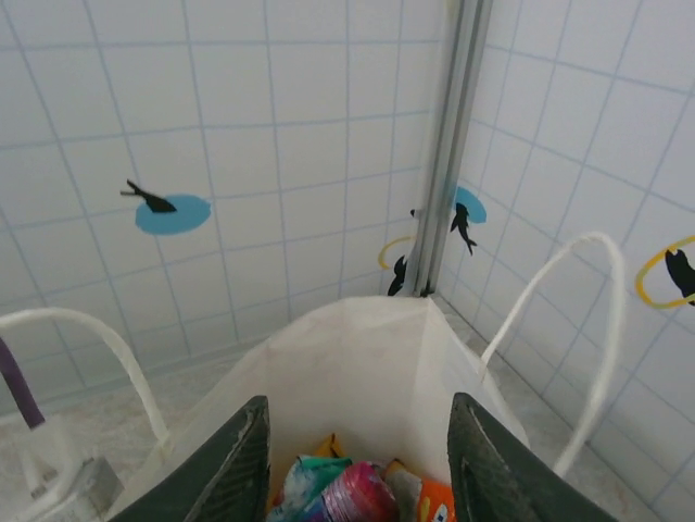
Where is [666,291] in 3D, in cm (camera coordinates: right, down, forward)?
(29.4, 2.8, 39.3)

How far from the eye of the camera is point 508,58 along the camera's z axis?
0.493 metres

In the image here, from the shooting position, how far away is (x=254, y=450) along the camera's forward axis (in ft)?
0.264

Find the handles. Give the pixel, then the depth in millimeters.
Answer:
(617,326), 444 millimeters

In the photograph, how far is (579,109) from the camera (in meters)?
0.428

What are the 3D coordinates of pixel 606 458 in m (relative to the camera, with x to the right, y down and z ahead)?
(0.297, 0.229, 0.489)

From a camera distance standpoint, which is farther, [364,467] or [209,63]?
[209,63]

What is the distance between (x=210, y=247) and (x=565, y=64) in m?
0.454

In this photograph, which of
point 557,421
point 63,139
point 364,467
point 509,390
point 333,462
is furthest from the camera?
point 509,390

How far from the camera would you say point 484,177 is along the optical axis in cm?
57.3

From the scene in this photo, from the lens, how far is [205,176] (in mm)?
490

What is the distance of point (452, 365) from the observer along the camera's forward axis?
26.2 cm

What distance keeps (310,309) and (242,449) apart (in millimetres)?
613

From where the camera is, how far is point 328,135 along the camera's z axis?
530mm

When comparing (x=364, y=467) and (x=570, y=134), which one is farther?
(x=570, y=134)

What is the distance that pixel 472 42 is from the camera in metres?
0.516

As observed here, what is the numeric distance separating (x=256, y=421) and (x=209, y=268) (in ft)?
1.662

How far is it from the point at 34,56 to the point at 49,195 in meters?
0.132
